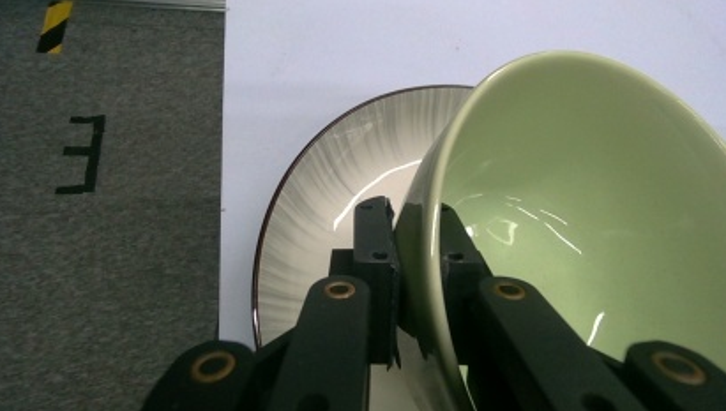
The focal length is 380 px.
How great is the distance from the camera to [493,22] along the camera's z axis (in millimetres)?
248

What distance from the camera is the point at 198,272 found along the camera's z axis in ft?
2.54

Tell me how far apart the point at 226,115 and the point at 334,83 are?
5.7 cm

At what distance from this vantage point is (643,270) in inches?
5.32

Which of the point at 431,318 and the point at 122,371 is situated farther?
the point at 122,371

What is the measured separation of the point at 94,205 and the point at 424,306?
92.2cm

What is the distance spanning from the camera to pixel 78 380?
66.6 cm

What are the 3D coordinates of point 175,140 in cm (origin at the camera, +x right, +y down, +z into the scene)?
(-43.7, -15.2, 88.7)

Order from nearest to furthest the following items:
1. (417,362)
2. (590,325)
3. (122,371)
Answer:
(417,362) < (590,325) < (122,371)

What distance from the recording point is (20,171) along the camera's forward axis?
31.17 inches

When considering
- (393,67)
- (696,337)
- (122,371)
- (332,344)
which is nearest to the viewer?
(332,344)

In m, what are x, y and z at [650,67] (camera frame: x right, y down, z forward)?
(0.196, -0.094, 0.259)

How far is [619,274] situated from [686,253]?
24 mm

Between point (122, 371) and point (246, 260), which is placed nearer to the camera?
point (246, 260)

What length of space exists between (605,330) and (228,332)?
13.9 cm

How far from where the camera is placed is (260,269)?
0.12m

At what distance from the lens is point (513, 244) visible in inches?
5.93

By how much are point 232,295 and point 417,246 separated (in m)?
0.10

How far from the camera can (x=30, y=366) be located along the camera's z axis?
0.66m

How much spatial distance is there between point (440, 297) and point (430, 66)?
17.9cm

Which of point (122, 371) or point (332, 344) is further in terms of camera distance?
point (122, 371)

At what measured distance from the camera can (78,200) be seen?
79.0 cm

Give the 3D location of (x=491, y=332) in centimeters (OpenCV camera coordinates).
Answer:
(2.1, 2.1, 6.2)
